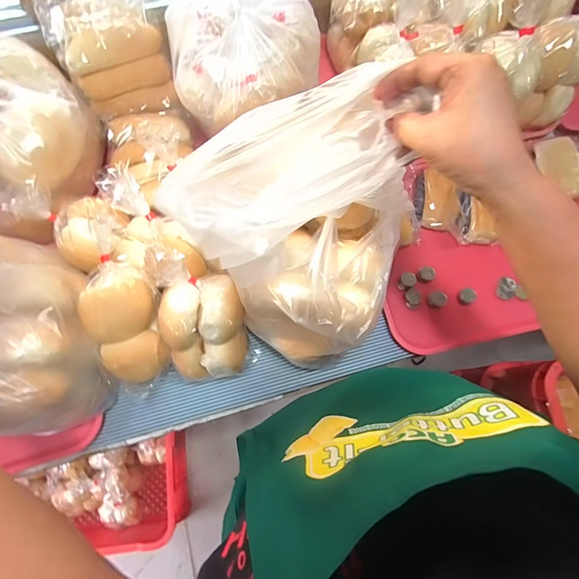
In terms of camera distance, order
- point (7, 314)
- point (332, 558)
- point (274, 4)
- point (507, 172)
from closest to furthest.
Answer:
point (332, 558)
point (507, 172)
point (7, 314)
point (274, 4)

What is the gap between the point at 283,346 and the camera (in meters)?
0.442

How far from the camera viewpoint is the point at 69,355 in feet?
1.294

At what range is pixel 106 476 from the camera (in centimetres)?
99.3

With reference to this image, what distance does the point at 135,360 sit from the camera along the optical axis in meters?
0.436

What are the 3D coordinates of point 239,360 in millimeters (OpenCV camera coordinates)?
(-68, 96, 470)

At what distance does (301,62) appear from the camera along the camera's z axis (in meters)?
0.490

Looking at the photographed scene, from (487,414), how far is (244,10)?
21.09 inches

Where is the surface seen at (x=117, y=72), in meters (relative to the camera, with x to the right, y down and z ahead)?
(-0.260, -0.327, 0.532)

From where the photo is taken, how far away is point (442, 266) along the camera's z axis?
1.893 ft

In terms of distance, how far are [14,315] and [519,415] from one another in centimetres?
46.5

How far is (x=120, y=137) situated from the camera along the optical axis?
549mm

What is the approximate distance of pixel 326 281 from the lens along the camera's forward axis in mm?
342

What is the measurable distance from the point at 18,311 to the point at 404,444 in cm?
39.5

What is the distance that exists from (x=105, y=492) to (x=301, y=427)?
3.175 feet

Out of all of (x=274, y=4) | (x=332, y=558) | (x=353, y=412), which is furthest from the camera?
(x=274, y=4)

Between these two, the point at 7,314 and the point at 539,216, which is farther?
the point at 7,314

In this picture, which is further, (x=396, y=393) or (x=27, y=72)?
(x=27, y=72)

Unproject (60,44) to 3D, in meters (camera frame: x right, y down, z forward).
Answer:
(-0.321, -0.342, 0.491)

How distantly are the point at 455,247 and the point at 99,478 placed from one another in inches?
43.69

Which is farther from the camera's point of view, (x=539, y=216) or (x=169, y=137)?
(x=169, y=137)

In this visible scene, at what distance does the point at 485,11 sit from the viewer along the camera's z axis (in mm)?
534

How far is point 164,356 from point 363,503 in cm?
33.5
